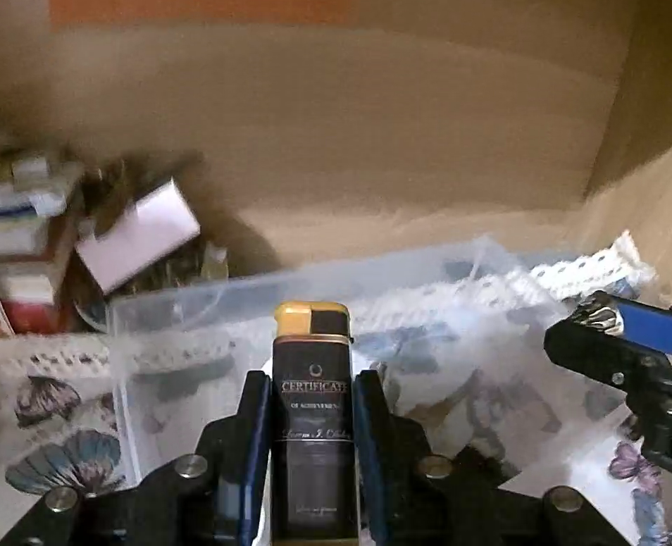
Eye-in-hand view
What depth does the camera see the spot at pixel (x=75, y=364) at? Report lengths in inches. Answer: 8.4
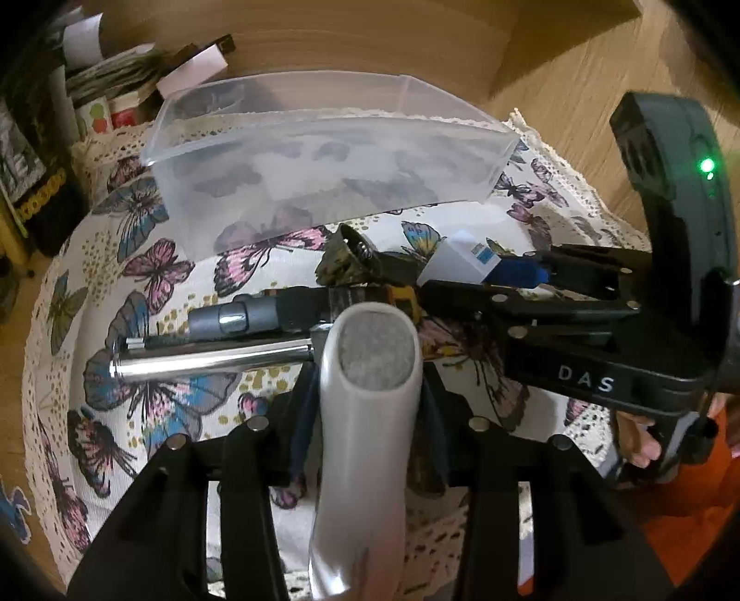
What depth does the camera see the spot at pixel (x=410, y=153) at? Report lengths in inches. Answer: 6.2
